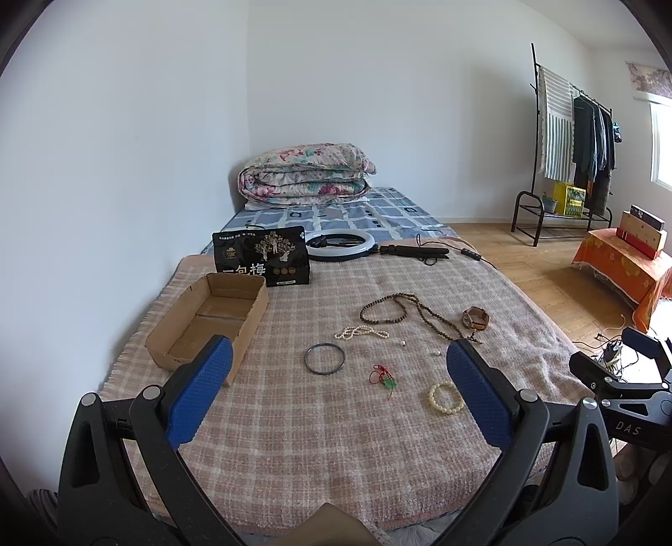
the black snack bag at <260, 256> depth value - 23.8 inches
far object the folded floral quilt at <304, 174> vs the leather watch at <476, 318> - the folded floral quilt
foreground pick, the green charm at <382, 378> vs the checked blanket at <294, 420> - the checked blanket
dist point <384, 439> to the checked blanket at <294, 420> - 5.0 inches
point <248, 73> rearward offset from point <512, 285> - 30.9 inches
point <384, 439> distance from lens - 10.9 inches
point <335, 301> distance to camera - 22.2 inches
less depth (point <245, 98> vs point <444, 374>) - point <444, 374>
